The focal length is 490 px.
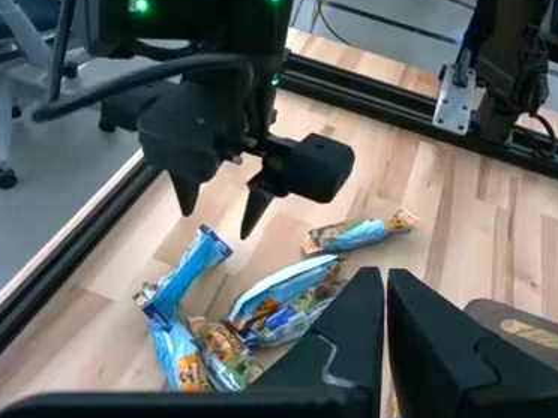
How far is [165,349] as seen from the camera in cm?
40.9

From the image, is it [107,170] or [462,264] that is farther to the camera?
[107,170]

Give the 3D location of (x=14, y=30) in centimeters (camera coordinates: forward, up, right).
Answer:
(138.4, 47.9, -70.2)

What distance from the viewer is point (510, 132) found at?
0.64 m

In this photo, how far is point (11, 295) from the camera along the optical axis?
43.6cm

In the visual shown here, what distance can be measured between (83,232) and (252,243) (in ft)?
0.53

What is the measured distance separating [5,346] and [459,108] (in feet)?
2.00

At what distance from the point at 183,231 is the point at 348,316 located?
454 mm

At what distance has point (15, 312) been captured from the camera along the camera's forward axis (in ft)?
1.40

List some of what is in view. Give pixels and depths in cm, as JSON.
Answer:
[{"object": "blue bar", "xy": [180, 282], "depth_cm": 41.8}]

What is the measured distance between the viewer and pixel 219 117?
30.3 centimetres

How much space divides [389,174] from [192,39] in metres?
0.37

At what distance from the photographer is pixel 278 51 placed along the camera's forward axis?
32.4 centimetres

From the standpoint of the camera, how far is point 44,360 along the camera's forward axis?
0.42 meters

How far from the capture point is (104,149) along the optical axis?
180.2 cm

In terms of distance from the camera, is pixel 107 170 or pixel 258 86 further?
pixel 107 170

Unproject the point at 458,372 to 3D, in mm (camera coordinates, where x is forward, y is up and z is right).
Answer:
(60, -21, 23)

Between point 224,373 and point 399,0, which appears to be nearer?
point 224,373
